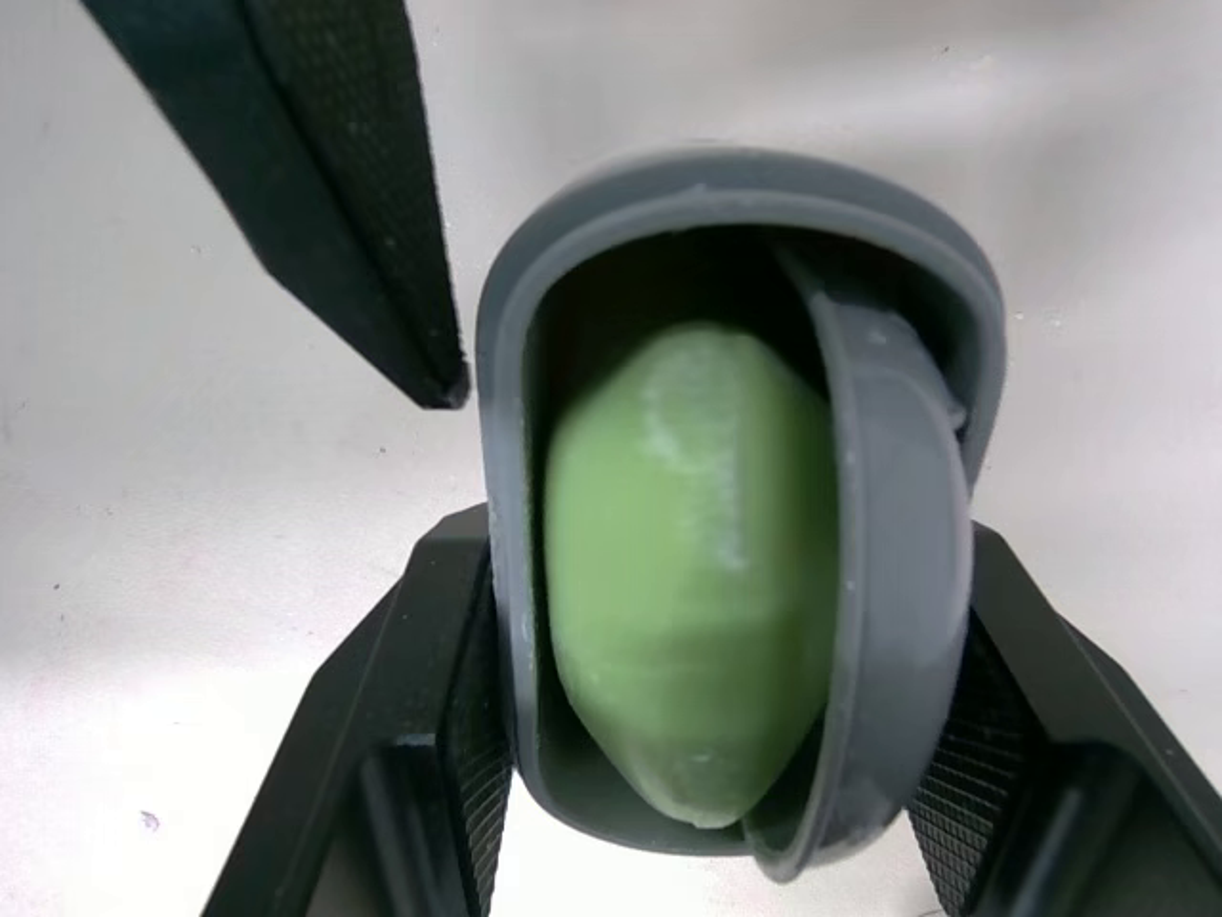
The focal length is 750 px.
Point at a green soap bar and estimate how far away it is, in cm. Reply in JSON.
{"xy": [694, 562], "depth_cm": 5.5}
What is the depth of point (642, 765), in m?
0.062
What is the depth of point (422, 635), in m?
0.063
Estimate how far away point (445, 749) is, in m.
0.056
